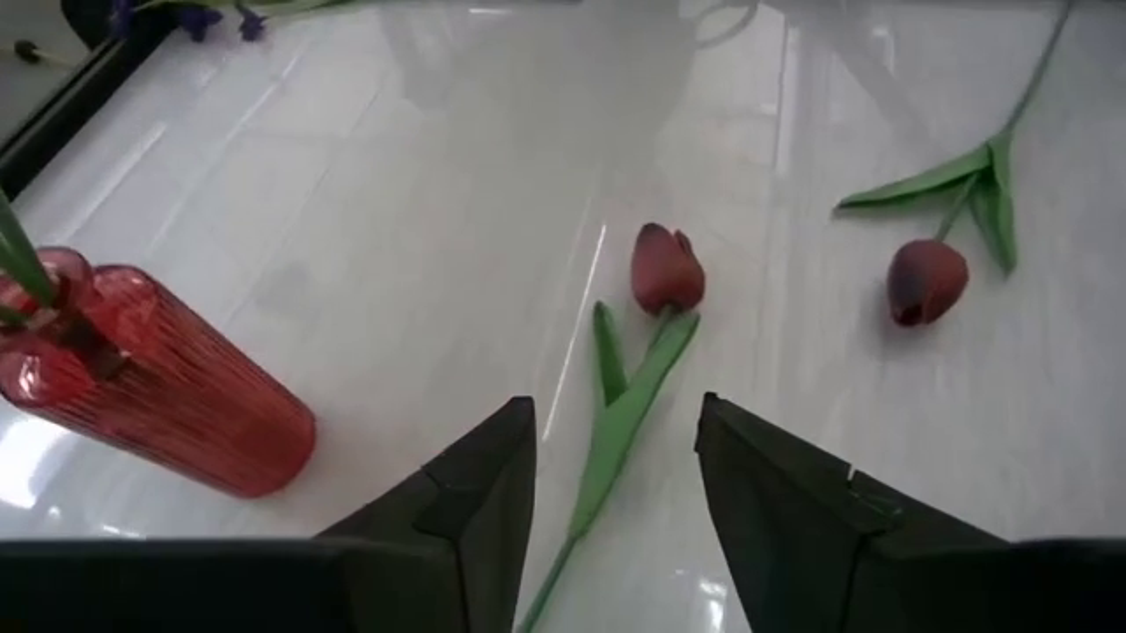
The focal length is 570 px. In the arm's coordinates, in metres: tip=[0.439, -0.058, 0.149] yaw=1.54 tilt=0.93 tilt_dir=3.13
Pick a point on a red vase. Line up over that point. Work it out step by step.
Red vase: at (118, 366)
Where the gripper would land: (605, 572)
Error right in the picture ≈ -0.153 m
Error up in the picture ≈ 0.040 m
Picture right, in the arm's axes = (cos(yaw), sin(yaw)) = (cos(1.54), sin(1.54)) = (0.031, 1.000)
Picture up, in the arm's axes = (-sin(yaw), cos(yaw)) = (-1.000, 0.031)
Move = error right × picture right + error up × picture up = -0.153 × (0.031, 1.000) + 0.040 × (-1.000, 0.031) = (-0.045, -0.152) m
New position = tip + move = (0.439, -0.058) + (-0.045, -0.152) = (0.394, -0.210) m
Length of the move = √((-0.045)² + (-0.152)²) = 0.159 m
Lined up to begin with (within 0.02 m)? 0.159 ≥ 0.02, so no
